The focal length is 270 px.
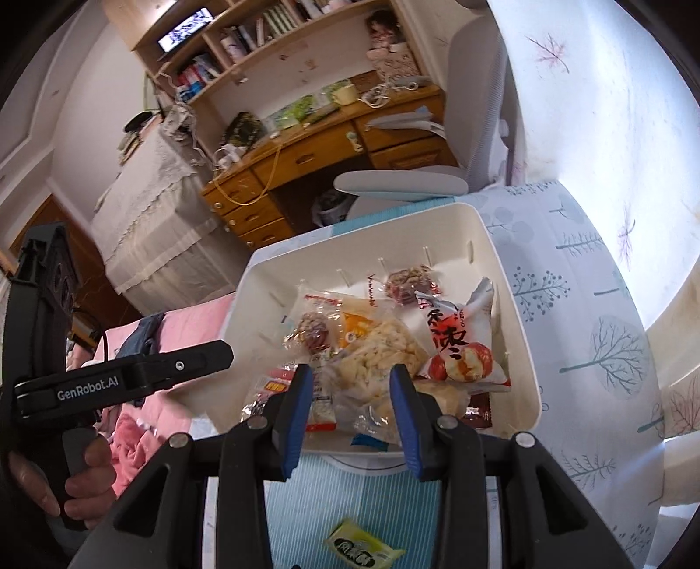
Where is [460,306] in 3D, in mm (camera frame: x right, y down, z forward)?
(107, 5, 248)

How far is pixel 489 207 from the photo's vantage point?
0.372 m

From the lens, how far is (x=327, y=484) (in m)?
0.239

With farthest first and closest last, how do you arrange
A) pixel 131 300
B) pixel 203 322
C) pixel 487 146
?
pixel 131 300
pixel 203 322
pixel 487 146

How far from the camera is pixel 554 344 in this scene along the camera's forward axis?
8.86 inches

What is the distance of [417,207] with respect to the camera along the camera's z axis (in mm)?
441

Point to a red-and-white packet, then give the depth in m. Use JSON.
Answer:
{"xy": [460, 345], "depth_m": 0.214}

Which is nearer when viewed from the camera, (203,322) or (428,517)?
(428,517)

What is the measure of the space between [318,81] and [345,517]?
5.585 ft

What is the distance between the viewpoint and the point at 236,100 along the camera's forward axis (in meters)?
1.173

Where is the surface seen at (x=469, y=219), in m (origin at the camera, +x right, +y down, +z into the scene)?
(0.137, -0.094, 0.279)

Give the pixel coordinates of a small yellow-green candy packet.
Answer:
(361, 548)

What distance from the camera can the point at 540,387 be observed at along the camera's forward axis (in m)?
0.210

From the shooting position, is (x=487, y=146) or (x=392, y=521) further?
(x=487, y=146)

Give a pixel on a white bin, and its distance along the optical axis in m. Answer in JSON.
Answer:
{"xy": [516, 363], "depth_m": 0.191}

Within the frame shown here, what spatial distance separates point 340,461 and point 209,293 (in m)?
1.666

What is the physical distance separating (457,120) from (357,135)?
451 millimetres

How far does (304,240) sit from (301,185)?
106.0 cm

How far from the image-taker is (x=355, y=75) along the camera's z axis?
1.067 m

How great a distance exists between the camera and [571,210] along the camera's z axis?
30.2 centimetres
